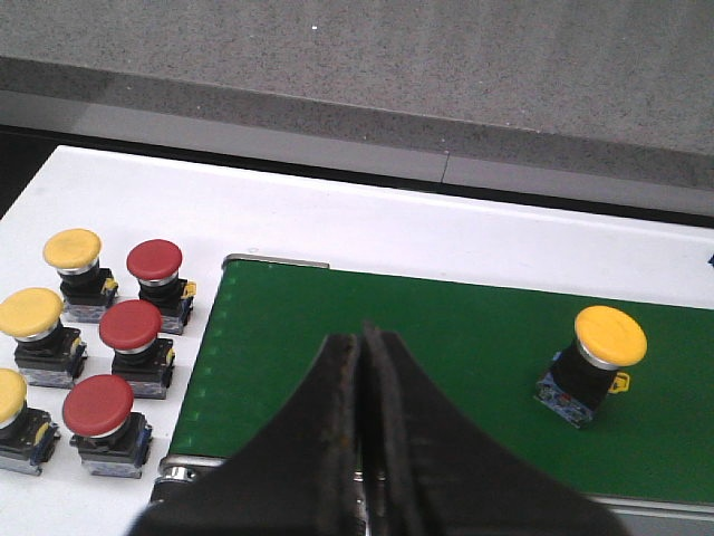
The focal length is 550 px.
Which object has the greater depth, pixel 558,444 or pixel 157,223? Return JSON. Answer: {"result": "pixel 157,223"}
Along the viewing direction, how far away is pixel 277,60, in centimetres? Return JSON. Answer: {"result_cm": 57.0}
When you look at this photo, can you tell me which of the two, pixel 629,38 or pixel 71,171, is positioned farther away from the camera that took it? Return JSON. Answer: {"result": "pixel 629,38"}
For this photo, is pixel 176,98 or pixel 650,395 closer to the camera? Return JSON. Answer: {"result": "pixel 650,395"}
